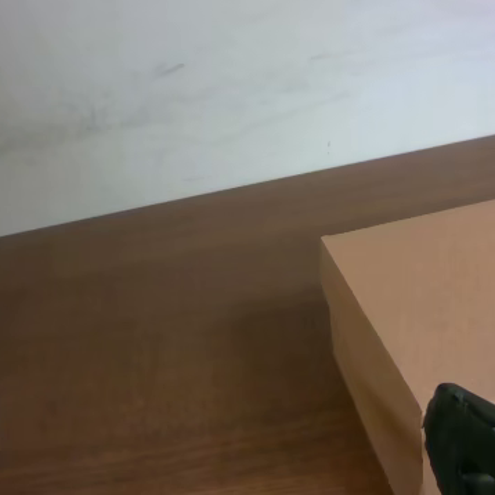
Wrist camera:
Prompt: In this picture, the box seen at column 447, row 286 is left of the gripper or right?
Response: right

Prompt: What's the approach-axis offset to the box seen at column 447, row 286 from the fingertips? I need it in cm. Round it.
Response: 12 cm

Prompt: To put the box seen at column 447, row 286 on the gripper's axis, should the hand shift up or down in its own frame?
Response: down

